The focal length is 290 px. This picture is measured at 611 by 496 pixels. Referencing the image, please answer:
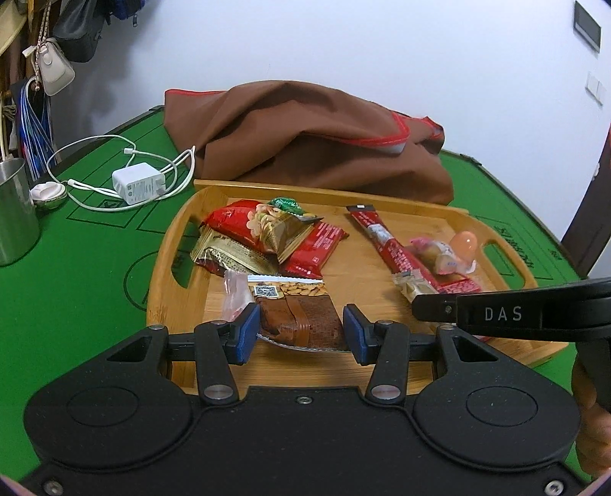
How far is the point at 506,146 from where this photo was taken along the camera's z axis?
760 millimetres

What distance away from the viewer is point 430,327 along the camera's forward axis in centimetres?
20.9

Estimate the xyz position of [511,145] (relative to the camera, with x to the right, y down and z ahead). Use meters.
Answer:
(0.719, -0.332, 0.755)

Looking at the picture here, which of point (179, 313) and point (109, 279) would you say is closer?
point (179, 313)

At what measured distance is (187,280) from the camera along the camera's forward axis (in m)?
0.215

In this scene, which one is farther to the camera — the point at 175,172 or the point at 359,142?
the point at 175,172

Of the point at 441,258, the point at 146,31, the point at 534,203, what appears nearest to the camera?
the point at 441,258

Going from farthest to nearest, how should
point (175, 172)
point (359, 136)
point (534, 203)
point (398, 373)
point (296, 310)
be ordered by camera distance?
point (534, 203), point (175, 172), point (359, 136), point (296, 310), point (398, 373)

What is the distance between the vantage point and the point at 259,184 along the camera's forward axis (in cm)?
32.4

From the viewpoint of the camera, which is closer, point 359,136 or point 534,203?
point 359,136

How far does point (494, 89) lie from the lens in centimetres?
65.3

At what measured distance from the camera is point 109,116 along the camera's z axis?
708mm

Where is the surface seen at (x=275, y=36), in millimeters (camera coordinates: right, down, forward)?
(-77, -543, 610)

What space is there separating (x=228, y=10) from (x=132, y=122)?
0.394 metres

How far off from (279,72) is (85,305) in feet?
2.353

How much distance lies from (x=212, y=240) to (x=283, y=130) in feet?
0.470

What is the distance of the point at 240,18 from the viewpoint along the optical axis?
1.887ft

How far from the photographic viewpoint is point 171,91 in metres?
0.567

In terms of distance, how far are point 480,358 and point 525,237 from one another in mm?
500

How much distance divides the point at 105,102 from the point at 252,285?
923mm

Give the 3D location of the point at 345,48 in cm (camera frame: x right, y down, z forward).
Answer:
(11.0, -51.3, 63.0)

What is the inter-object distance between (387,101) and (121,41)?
32.72 inches

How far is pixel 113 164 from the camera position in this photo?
37.9 centimetres
